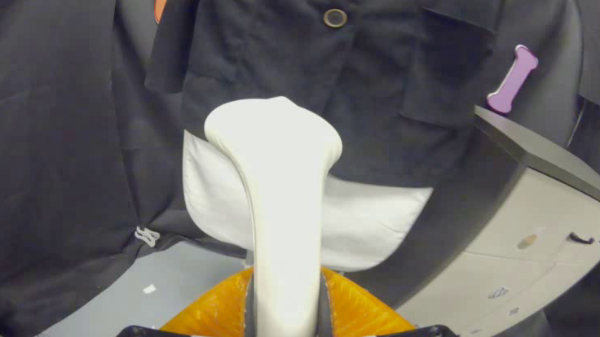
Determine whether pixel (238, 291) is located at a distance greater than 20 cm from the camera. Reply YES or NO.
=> NO
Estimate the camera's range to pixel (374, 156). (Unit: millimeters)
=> 307 mm
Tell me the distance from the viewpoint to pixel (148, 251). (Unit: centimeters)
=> 121.0 cm
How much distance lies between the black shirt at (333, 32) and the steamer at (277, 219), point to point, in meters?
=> 0.231 m
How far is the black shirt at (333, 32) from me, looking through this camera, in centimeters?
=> 24.5 cm
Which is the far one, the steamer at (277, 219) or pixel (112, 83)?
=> pixel (112, 83)
